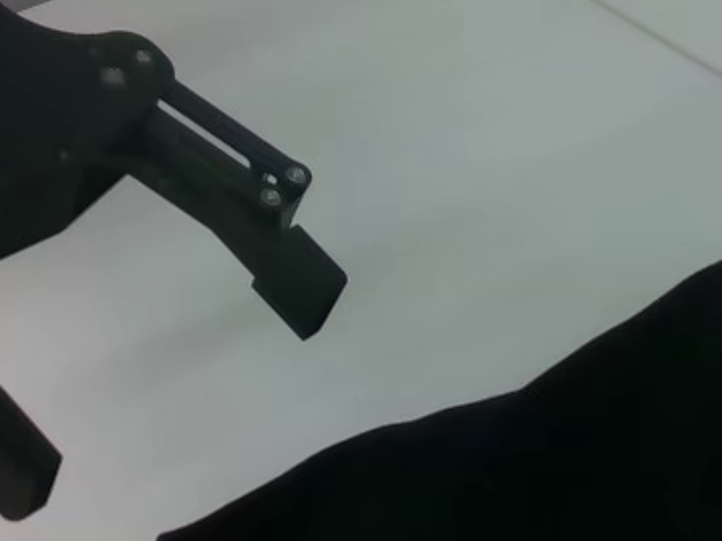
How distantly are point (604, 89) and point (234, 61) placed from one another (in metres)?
0.201

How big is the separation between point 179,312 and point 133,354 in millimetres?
26

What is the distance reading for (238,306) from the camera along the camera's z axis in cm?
48.5

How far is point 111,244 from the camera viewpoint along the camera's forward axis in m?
0.537

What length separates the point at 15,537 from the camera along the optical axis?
0.414 meters

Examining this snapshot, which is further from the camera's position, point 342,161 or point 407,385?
point 342,161

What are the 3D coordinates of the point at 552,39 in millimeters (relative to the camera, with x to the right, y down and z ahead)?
(95, -116, 604)

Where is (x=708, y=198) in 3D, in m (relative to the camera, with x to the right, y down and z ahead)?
(0.141, -0.029, 0.484)

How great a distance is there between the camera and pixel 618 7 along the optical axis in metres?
0.618

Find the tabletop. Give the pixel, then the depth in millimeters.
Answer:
[153,377], 463 millimeters

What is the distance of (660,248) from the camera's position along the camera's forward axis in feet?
1.525

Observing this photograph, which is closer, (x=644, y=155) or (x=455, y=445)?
(x=455, y=445)

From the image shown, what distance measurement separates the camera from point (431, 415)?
1.374 feet

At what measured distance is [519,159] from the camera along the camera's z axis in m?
0.528

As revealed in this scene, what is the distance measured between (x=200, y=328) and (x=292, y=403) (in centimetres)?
6.1

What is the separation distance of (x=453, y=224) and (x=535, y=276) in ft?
0.167

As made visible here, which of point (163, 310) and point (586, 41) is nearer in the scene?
point (163, 310)

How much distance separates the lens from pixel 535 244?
48.1 cm
